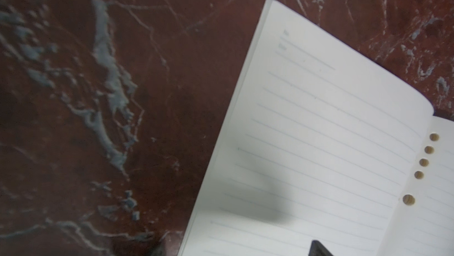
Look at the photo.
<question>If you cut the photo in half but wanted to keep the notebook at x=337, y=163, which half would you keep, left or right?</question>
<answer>Right.</answer>
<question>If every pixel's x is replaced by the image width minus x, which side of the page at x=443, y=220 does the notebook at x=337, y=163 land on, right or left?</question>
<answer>Right.</answer>
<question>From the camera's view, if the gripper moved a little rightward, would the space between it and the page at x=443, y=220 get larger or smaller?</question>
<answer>Smaller.</answer>
